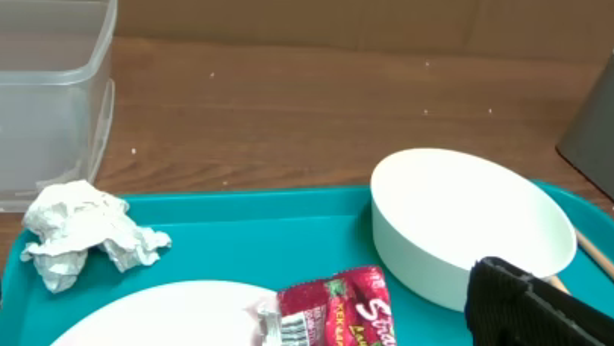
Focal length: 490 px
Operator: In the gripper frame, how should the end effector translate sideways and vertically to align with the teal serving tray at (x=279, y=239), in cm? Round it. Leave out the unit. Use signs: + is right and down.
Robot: (3, 16)
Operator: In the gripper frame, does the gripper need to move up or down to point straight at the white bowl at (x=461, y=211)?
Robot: down
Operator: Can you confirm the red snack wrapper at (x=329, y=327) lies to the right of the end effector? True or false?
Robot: true
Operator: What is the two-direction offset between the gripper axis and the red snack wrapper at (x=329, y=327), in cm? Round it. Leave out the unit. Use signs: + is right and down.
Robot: (5, 13)
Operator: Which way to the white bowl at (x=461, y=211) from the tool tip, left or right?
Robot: right
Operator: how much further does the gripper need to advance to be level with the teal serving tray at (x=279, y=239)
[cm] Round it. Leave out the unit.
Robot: 18
